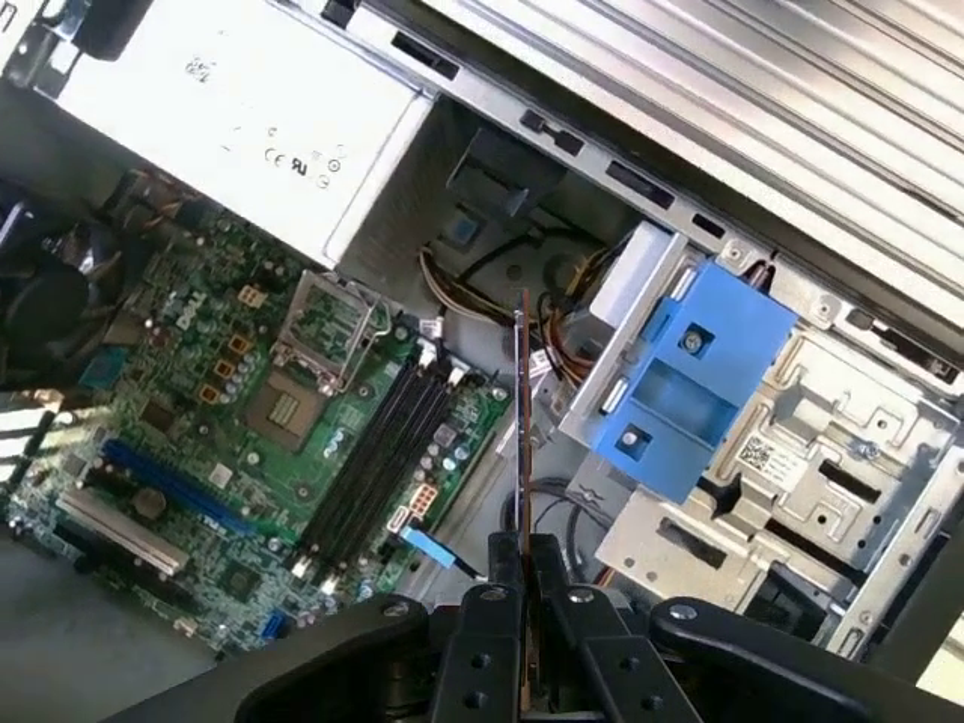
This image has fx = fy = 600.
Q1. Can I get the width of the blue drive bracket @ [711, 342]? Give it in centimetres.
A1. 4.2 centimetres

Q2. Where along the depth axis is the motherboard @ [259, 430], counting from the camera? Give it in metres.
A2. 0.376 metres

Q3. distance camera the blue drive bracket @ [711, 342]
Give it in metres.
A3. 0.216 metres

